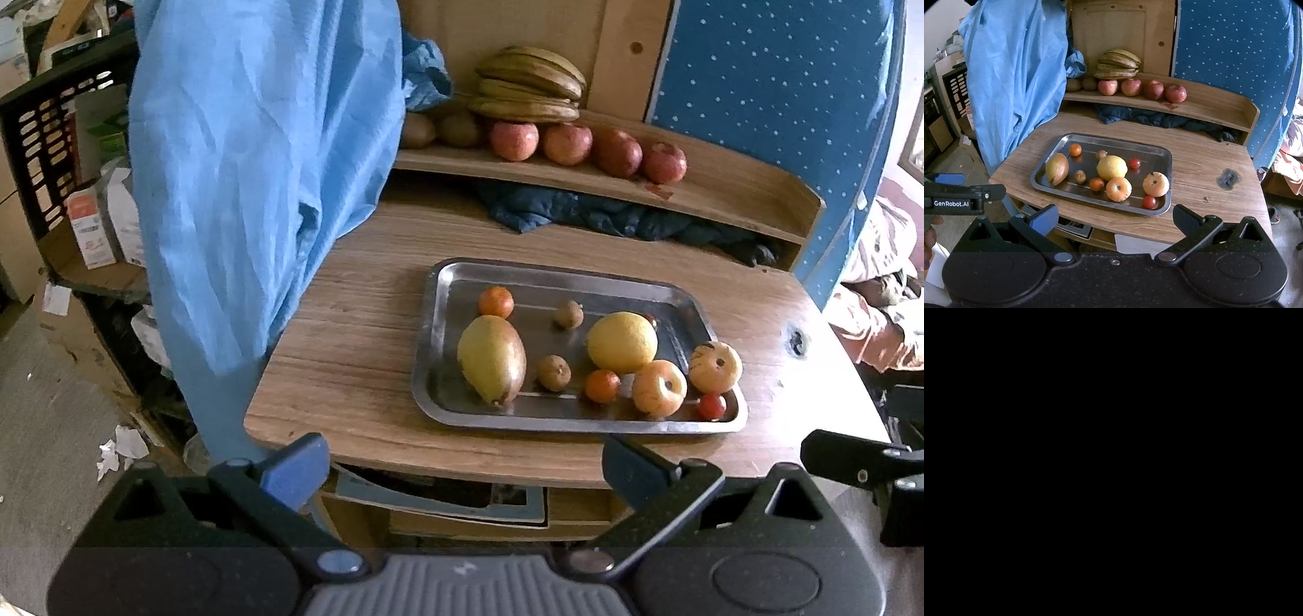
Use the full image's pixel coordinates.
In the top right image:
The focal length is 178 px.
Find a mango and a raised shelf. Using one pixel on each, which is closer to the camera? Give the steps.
Mango: at (1057, 169), depth: about 33.9 cm
Raised shelf: at (1208, 104), depth: about 51.0 cm
Compare the depths: 33.9 < 51.0
Closer: mango
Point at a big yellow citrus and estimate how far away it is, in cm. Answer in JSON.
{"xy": [1112, 167], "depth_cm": 34.3}
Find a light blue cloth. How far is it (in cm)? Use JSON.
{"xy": [1016, 71], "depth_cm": 36.5}
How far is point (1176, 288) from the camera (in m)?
0.040
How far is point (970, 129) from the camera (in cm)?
60.3
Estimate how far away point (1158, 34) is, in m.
0.425
